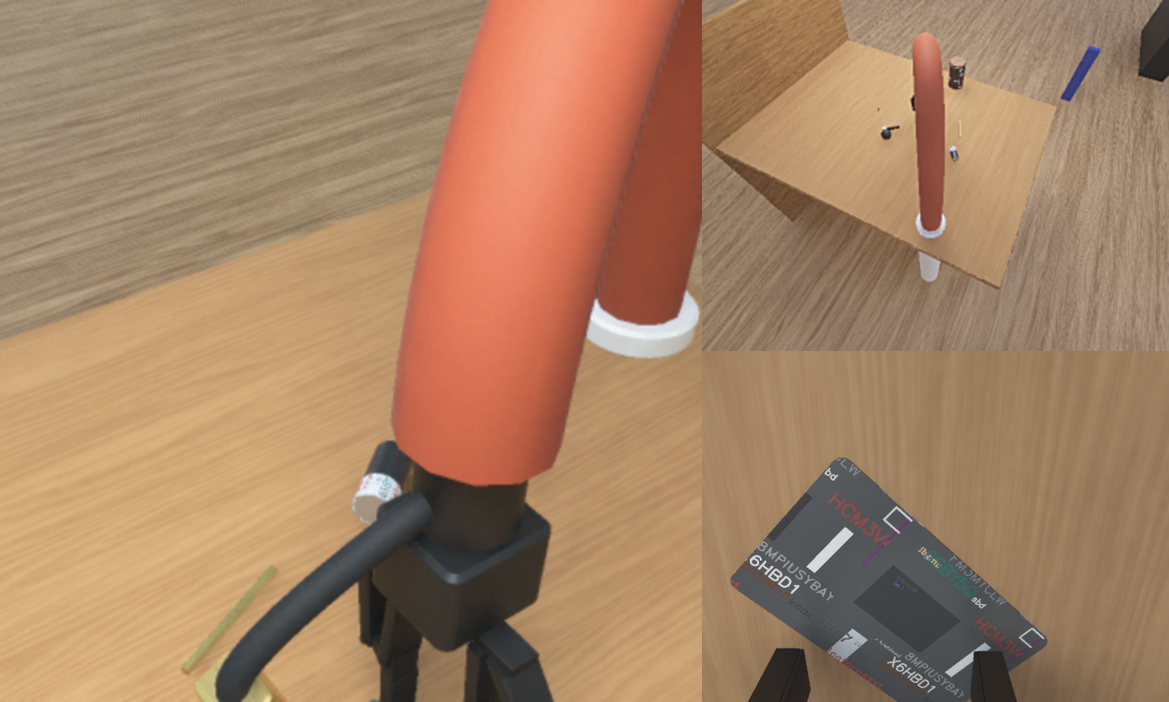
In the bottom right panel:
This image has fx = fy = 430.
Q1. Quick one: fingertip distance to the card (m)?
A1. 0.022 m

